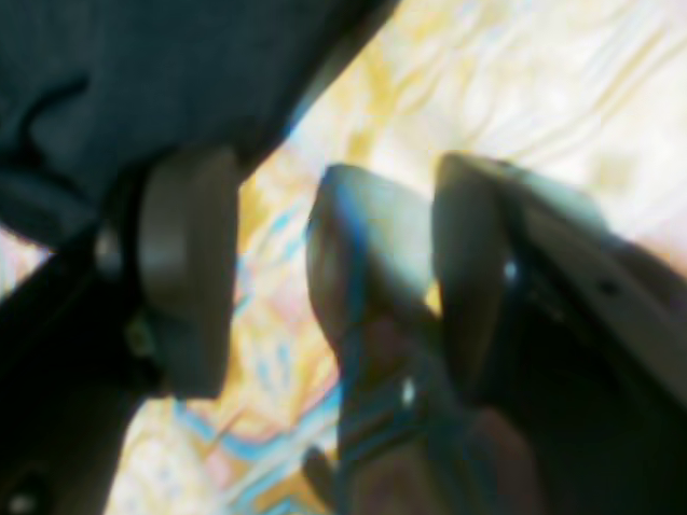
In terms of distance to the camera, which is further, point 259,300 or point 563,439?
point 259,300

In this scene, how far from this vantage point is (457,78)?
0.121 m

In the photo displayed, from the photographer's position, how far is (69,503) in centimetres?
7.5

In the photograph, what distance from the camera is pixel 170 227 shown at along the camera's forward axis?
0.083m

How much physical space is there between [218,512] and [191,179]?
0.119 meters

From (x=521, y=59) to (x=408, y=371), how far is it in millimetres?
68

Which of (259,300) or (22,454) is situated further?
(259,300)

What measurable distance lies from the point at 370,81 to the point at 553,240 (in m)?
0.067

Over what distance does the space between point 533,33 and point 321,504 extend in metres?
0.116

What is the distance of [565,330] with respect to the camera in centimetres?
7.6

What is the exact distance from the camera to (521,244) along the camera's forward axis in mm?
82

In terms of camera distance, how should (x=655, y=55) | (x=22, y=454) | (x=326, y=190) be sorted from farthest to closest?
1. (x=326, y=190)
2. (x=655, y=55)
3. (x=22, y=454)

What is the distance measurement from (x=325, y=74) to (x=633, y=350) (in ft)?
0.327

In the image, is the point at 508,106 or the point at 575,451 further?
the point at 508,106

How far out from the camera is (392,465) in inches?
5.22

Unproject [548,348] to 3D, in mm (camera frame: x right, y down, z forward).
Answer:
(27, 12, 80)

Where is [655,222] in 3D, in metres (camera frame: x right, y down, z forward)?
(0.052, -0.006, 0.100)

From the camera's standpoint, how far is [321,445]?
0.477 ft

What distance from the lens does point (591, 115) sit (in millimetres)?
105

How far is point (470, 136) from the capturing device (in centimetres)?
12.1

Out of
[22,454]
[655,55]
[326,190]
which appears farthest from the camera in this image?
[326,190]

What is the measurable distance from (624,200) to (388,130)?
5.1cm

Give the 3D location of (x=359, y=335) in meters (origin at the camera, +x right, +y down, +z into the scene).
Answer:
(0.004, 0.018, 0.137)
